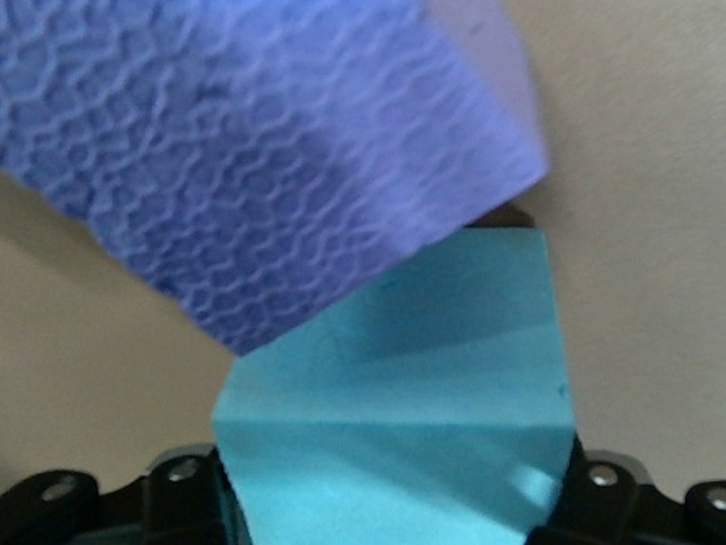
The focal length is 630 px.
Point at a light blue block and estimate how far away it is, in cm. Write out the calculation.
Pixel: (397, 438)
Endpoints: (220, 442), (567, 391)
Size in the image = √((567 − 220)² + (442 − 391)²) = 351 px
True size ≈ 6.2 cm
Depth = focal length × true size ÷ size in the image = 630 × 6.2 ÷ 351 = 11.1 cm
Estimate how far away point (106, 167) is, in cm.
8.1
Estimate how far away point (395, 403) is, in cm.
11.0
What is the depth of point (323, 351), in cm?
11.9
